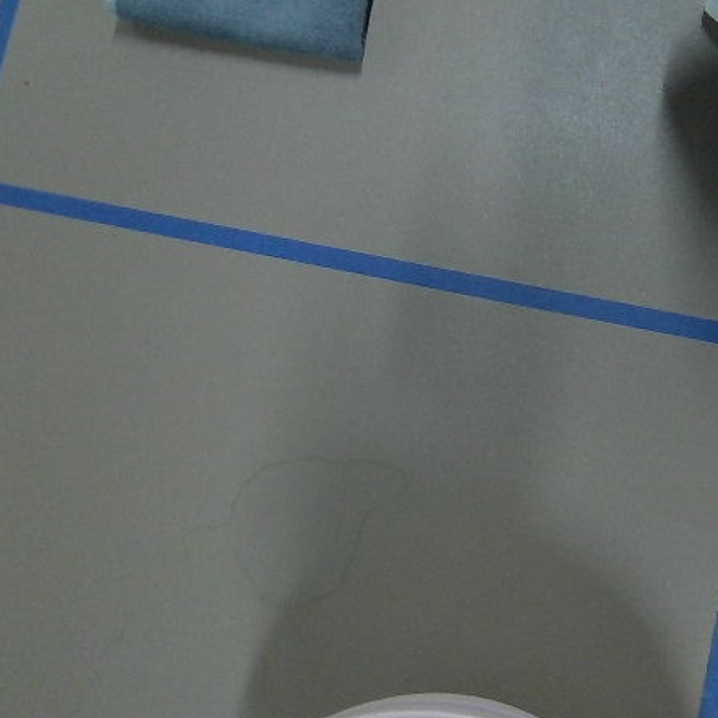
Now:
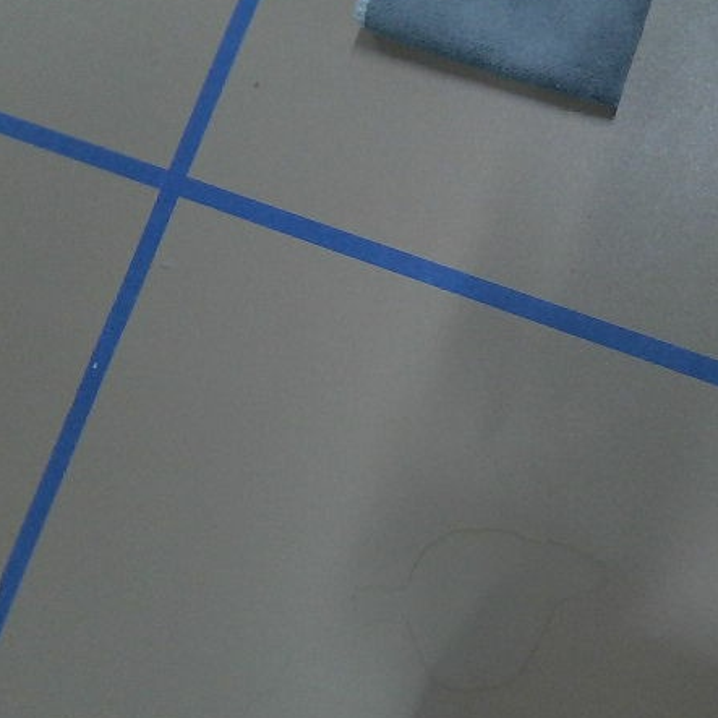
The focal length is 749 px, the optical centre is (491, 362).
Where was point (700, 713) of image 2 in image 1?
[503, 586]
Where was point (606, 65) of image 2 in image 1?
[342, 23]
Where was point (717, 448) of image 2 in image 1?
[487, 352]
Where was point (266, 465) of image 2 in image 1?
[86, 435]
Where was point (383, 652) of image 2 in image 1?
[218, 585]
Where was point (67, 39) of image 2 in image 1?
out of view
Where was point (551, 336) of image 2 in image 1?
[331, 276]
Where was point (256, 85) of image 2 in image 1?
[28, 83]
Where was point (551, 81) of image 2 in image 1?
[296, 44]
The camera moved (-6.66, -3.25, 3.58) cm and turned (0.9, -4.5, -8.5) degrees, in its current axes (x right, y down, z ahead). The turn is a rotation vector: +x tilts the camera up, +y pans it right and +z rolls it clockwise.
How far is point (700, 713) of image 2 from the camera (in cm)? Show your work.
Match in image 1: (503, 586)
Lens distortion: small
Corrected for the turn = (503, 586) rotated by (-0.9, 4.5, 8.5) degrees = (528, 603)
Disparity in x = 528 - 700 = -172 px
Pixels from centre = 528 - 491 = 37 px
Depth = (focal length * move right - pixels from centre * move ahead) / disparity = (749 * (-6.66) - 37 * 3.58) / (-172) = (-4988.34 - 132.46) / (-172) = -5120.8 / (-172) = 29.8 cm
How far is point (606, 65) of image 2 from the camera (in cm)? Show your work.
Match in image 1: (342, 23)
Lens distortion: small
Corrected for the turn = (342, 23) rotated by (-0.9, 4.5, 8.5) degrees = (453, 27)
Disparity in x = 453 - 606 = -153 px
Pixels from centre = 453 - 491 = -38 px
Depth = (focal length * move right - pixels from centre * move ahead) / disparity = (749 * (-6.66) - (-38) * 3.58) / (-153) = (-4988.34 - (-136.04)) / (-153) = -4852.3 / (-153) = 31.7 cm
